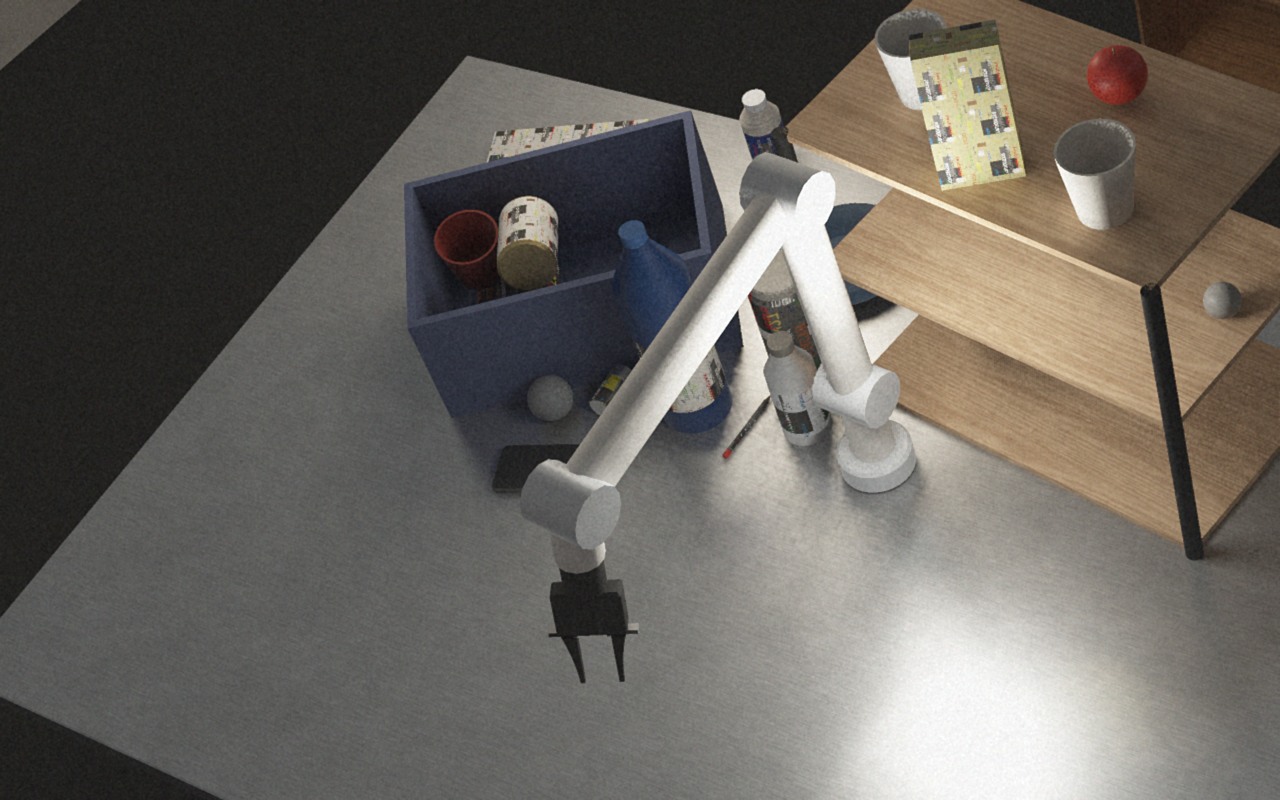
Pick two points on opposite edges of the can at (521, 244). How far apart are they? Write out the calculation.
True size: about 7.2 cm
Opposite edges: (498, 244), (557, 244)
Size in the image = 557 - 498 = 59 px
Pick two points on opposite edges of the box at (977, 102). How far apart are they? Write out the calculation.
True size: about 8.9 cm
Opposite edges: (923, 114), (1011, 96)
Size in the image = sqrt((1011 - 923)^2 + (114 - 96)^2) = 90 px
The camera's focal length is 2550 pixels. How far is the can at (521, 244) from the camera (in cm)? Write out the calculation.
Depth = focal length * true size / size in the image = 2550 * 7.2 / 59 = 311.2 cm
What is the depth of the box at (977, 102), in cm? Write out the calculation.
Depth = focal length * true size / size in the image = 2550 * 8.9 / 90 = 252.2 cm
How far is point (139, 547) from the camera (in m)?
3.206
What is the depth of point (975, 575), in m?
2.840
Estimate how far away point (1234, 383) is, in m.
2.908
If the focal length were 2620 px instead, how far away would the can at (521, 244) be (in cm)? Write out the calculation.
Depth = focal length * true size / size in the image = 2620 * 7.2 / 59 = 319.7 cm
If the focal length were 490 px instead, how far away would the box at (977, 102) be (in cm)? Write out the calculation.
Depth = focal length * true size / size in the image = 490 * 8.9 / 90 = 48.5 cm
